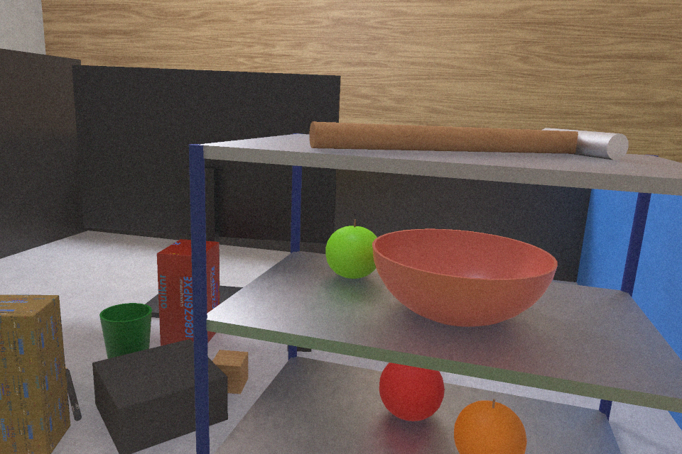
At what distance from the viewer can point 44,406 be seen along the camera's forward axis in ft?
1.838

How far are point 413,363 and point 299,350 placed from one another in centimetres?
41.7

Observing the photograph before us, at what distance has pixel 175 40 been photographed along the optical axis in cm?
309.0

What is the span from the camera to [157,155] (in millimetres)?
963

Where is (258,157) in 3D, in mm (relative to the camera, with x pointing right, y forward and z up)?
(-75, 458, 63)

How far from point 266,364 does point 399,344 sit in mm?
381

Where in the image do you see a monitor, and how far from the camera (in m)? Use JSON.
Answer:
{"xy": [199, 108], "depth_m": 0.935}

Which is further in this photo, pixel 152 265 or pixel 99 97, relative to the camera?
pixel 152 265

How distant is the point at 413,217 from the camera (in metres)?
1.320

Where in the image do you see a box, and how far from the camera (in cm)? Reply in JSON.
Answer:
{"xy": [154, 395], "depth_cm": 59.3}

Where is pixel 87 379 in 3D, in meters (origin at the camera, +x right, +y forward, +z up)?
(-0.367, 0.736, -0.221)

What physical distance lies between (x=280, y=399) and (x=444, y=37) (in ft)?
8.040

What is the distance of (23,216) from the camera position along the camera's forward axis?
1.303 meters

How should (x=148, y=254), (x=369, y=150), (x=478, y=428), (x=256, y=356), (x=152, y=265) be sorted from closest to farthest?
1. (x=369, y=150)
2. (x=478, y=428)
3. (x=256, y=356)
4. (x=152, y=265)
5. (x=148, y=254)

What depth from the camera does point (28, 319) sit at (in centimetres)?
53.1

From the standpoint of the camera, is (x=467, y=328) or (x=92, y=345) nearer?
(x=467, y=328)

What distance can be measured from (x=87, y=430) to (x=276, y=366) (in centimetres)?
27.5

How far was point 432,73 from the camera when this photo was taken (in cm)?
275.5

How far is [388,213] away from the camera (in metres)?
1.332
